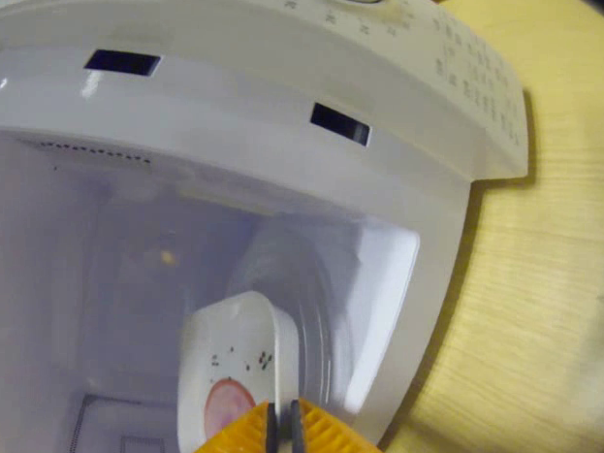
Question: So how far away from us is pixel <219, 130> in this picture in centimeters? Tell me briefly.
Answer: 9.6 cm, roughly.

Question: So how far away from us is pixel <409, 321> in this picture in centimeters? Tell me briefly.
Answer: 12.7 cm, roughly.

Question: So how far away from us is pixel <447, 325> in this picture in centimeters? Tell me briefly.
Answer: 13.9 cm, roughly.

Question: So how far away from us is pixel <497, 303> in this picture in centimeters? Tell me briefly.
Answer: 11.9 cm, roughly.

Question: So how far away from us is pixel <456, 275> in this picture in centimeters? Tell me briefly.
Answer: 14.6 cm, roughly.

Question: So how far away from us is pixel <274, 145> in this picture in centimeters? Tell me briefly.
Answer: 10.4 cm, roughly.

